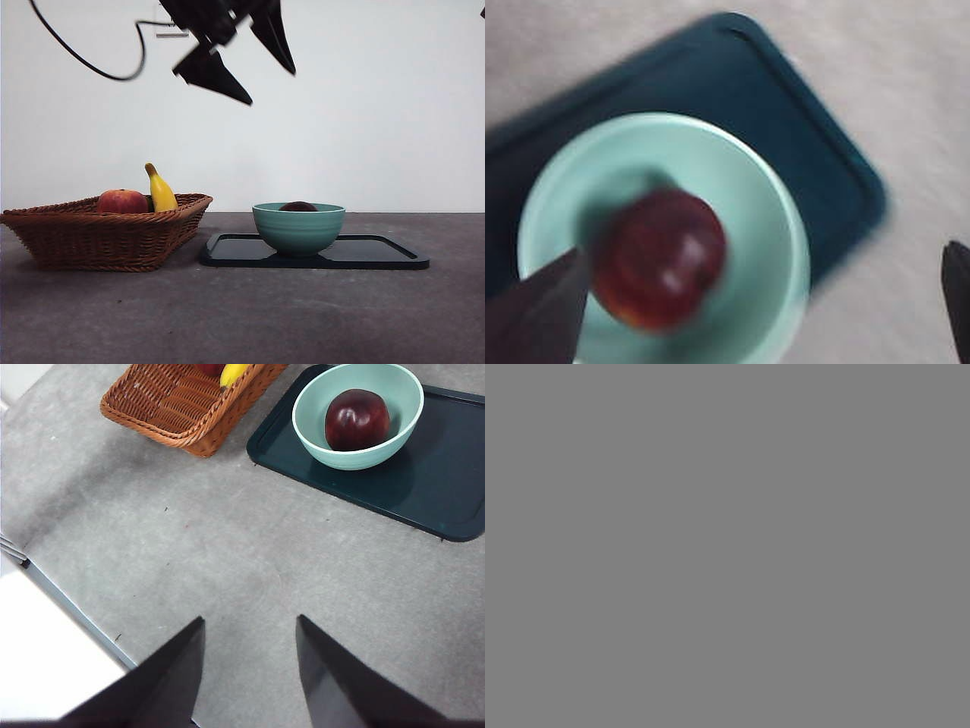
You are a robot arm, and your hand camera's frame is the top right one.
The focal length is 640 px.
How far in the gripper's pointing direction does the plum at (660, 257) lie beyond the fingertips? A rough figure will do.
14 cm
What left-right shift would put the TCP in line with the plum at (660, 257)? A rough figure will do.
left by 5 cm
